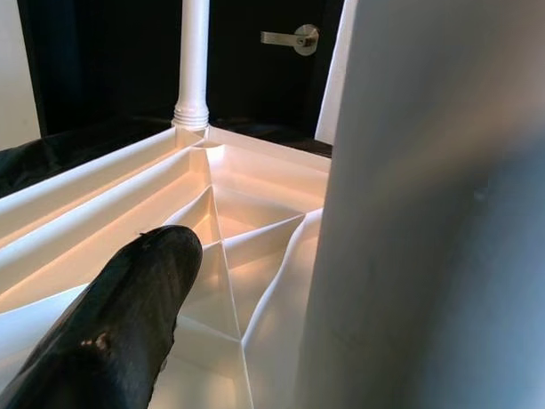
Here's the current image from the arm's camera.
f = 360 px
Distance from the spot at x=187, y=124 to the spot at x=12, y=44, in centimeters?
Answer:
Roughly 66.3 cm.
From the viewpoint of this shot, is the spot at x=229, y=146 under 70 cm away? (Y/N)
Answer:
Y
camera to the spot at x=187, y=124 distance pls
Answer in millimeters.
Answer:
The camera is 489 mm from the spot at x=187, y=124.
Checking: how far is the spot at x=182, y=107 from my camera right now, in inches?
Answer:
Roughly 18.9 in from the viewpoint.
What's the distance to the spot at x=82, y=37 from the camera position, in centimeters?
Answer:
The camera is 87.0 cm from the spot at x=82, y=37.
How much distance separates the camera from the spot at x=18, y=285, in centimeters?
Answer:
Somewhere near 23.5 cm.
